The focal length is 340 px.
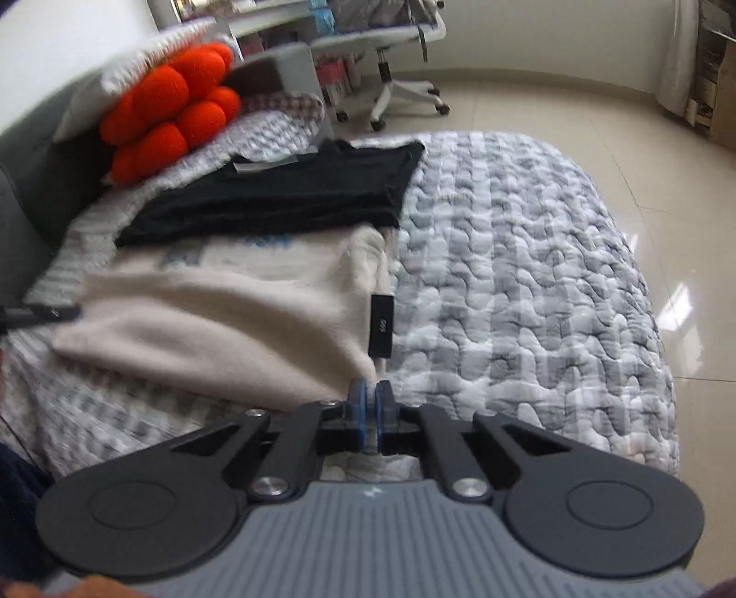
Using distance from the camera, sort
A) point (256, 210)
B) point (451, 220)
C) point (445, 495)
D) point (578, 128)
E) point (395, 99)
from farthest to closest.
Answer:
point (395, 99), point (578, 128), point (256, 210), point (451, 220), point (445, 495)

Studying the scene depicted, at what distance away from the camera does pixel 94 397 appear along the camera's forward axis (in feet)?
0.77

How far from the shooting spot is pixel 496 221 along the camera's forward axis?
0.856 feet

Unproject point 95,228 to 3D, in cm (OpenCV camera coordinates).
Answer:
(-57.5, -16.1, 53.4)

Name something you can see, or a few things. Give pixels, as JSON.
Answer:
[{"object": "black tag", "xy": [382, 327]}]

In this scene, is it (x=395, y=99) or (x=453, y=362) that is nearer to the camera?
(x=453, y=362)

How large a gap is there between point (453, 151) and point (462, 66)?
198.4cm

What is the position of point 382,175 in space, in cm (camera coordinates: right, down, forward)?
(1.2, -12.0, 30.1)

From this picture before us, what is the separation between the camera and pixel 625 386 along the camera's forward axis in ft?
0.52

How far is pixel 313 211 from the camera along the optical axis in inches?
11.30

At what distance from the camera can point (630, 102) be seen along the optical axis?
1379 mm

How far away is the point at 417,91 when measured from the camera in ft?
4.76

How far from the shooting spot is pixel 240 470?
66mm

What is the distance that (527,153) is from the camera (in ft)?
1.09

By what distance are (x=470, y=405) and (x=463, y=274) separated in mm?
96

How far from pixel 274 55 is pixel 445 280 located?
31.00 inches

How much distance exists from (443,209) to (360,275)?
11.8 centimetres

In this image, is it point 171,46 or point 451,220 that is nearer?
point 451,220
